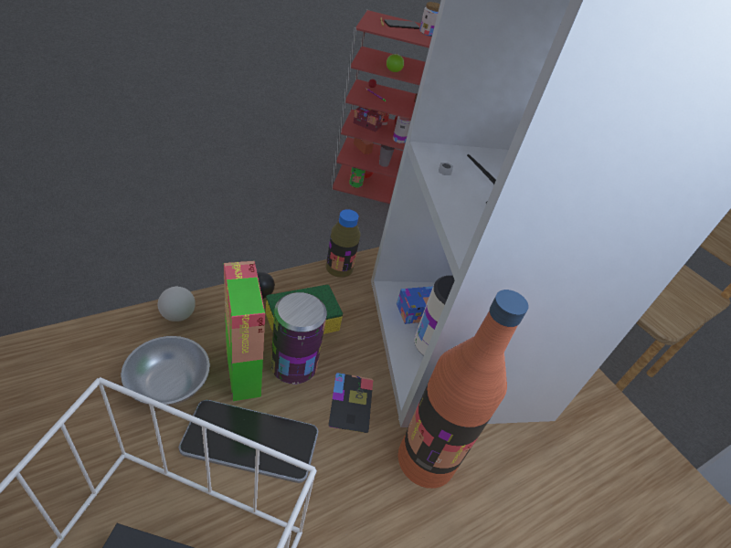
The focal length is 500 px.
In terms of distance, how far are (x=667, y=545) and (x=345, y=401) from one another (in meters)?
0.437

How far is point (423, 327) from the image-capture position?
726 mm

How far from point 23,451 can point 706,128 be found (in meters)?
0.753

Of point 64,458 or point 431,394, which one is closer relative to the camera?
point 431,394

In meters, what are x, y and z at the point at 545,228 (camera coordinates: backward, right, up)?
(-0.452, 0.161, 0.041)

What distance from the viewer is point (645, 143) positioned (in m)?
0.401

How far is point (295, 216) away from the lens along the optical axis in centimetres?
236.0

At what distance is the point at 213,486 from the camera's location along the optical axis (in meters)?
0.582

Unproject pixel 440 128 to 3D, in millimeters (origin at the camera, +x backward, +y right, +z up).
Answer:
(-664, 99, 192)

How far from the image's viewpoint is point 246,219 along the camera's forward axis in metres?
2.285

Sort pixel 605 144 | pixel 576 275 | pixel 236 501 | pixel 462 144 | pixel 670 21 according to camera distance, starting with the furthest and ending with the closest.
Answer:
pixel 462 144, pixel 236 501, pixel 576 275, pixel 605 144, pixel 670 21

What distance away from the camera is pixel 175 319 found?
2.353 ft

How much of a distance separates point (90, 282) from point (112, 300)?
130 mm

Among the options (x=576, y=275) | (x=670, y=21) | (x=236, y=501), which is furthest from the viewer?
(x=236, y=501)

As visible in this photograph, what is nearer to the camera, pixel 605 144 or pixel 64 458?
pixel 605 144

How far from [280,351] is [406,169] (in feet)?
0.986

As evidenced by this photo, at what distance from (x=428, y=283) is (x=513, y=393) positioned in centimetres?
27.0

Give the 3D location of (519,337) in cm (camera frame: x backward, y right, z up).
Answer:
(-56.7, 17.3, -7.1)

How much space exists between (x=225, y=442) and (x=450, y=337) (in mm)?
304

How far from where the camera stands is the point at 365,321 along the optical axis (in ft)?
2.637

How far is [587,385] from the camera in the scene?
785 mm

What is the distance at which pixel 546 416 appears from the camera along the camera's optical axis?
2.345 ft
